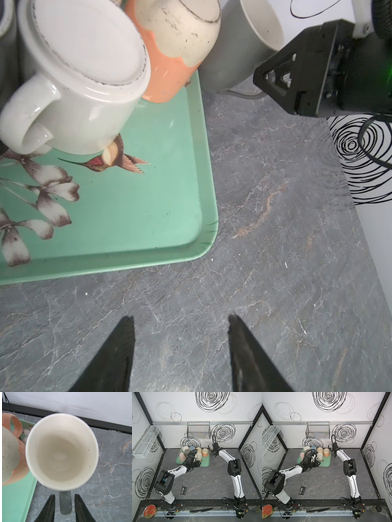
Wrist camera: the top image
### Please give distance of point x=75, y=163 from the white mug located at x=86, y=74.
about 0.084 metres

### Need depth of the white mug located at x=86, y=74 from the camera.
about 0.128 metres

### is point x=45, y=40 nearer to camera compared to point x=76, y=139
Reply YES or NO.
YES

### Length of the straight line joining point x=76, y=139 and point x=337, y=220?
about 0.506 metres

